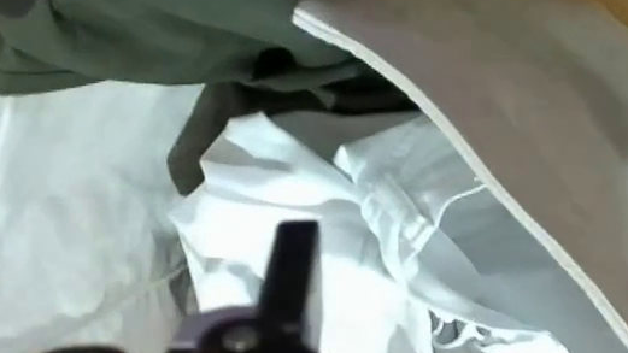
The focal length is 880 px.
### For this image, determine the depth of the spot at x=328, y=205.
48.6 cm

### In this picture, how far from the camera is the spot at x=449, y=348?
49.7 cm

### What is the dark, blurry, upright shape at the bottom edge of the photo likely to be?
It is likely part of the gripper that the camera is mounted on.

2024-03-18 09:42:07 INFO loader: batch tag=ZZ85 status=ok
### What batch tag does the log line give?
ZZ85

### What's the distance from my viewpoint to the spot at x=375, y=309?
50.4 cm

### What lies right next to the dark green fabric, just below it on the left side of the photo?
Pale, whitish fabric lies just below the dark green fabric.

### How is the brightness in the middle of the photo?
The middle is very bright, with parts of it washed out.

